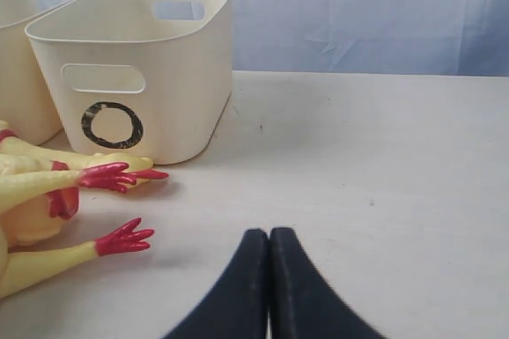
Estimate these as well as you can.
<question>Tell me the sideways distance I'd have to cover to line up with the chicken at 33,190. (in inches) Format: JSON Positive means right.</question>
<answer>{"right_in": -6.7}</answer>
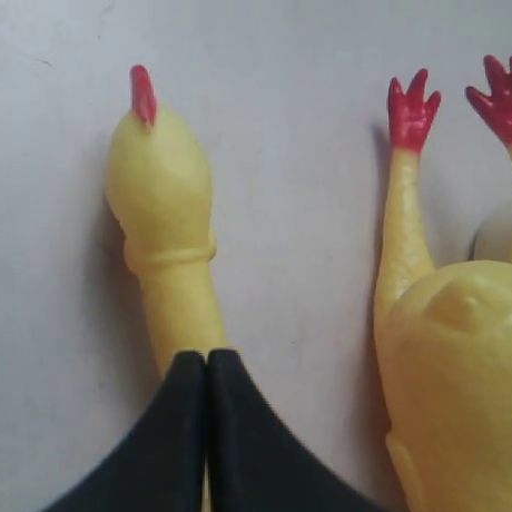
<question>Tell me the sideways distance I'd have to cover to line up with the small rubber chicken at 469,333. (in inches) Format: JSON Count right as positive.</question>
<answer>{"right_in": 3.8}</answer>
